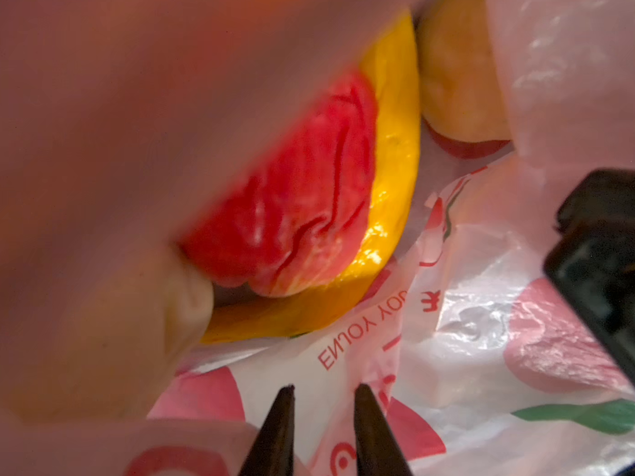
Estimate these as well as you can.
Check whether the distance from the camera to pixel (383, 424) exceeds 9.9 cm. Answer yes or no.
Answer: No
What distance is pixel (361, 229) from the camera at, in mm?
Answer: Roughly 101 mm
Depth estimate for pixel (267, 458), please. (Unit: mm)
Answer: Roughly 68 mm
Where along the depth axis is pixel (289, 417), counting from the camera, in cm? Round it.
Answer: Roughly 8 cm
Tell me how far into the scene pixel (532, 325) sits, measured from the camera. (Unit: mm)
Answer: Roughly 112 mm
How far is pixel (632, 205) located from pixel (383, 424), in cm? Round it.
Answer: Roughly 7 cm
